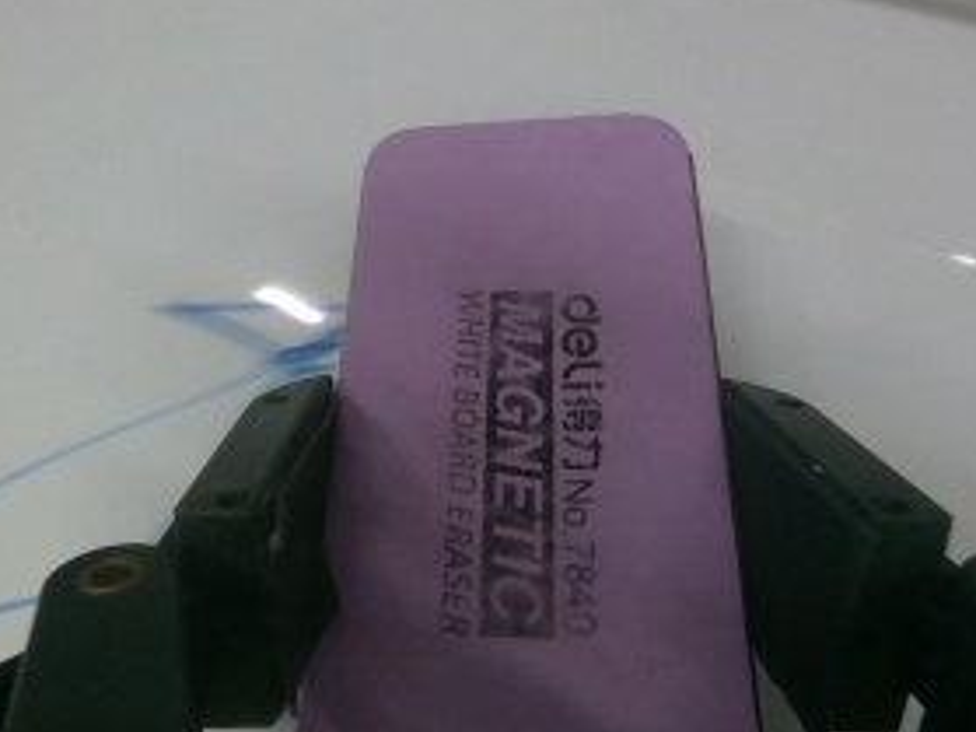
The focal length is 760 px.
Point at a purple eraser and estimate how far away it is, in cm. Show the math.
Pixel: (526, 681)
Edge pixels: (337, 467), (722, 467)
Apparent span = 722 − 337 = 385 px
Real span ≈ 4.3 cm
Depth = focal length × real span / apparent span = 760 × 4.3 / 385 = 8.5 cm
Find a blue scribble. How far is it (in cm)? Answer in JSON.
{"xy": [274, 362], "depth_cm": 14.0}
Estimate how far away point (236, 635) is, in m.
0.071
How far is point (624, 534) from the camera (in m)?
0.082
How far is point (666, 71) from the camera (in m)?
0.161
